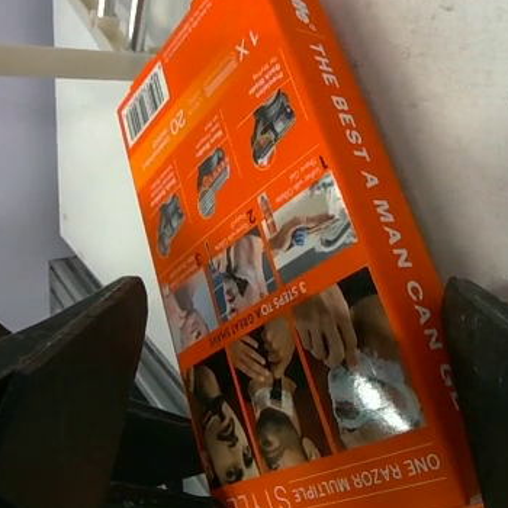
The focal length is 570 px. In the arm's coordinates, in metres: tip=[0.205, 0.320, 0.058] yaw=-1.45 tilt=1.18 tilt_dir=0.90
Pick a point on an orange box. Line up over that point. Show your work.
Orange box: at (298, 277)
Where the gripper would land: (317, 277)
Error right in the image: about -0.007 m
Error up in the image: about -0.001 m
Image right, in the arm's axes = (cos(yaw), sin(yaw)) = (cos(-1.45), sin(-1.45)) = (0.121, -0.993)
Image up, in the arm's axes = (-sin(yaw), cos(yaw)) = (0.993, 0.121)
Move = error right * image right + error up * image up = -0.007 * (0.121, -0.993) + (-0.001) * (0.993, 0.121) = (-0.002, 0.007) m
Target = tip + move = (0.205, 0.320) + (-0.002, 0.007) = (0.203, 0.327) m
Distance to move = sqrt((-0.002)^2 + 0.007^2) = 0.007 m
Lined up already (within 0.02 m)? 0.007 < 0.02, so yes
